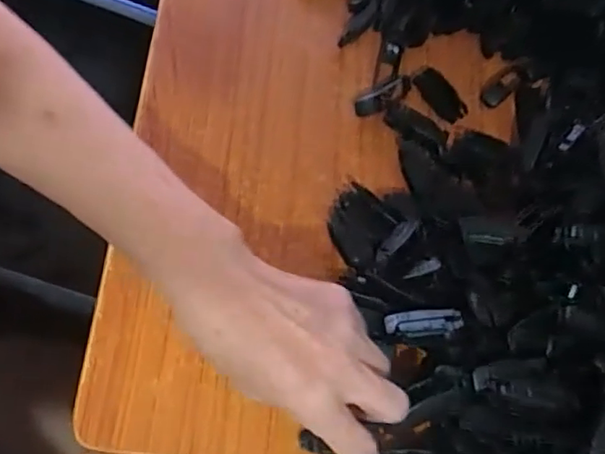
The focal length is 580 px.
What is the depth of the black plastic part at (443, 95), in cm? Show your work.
Opposite edges: (418, 70), (461, 118)
Actual size ≈ 5.3 cm
Size in the image = sqrt((461 - 418)^2 + (118 - 70)^2) = 64 px
Distance from the camera = focal length * actual size / size in the image = 580 * 5.3 / 64 = 48.0 cm
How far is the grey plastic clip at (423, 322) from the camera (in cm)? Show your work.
Opposite edges: (384, 326), (463, 321)
Actual size ≈ 5.1 cm
Size in the image = sqrt((463 - 384)^2 + (326 - 321)^2) = 79 px
Distance from the camera = focal length * actual size / size in the image = 580 * 5.1 / 79 = 37.4 cm
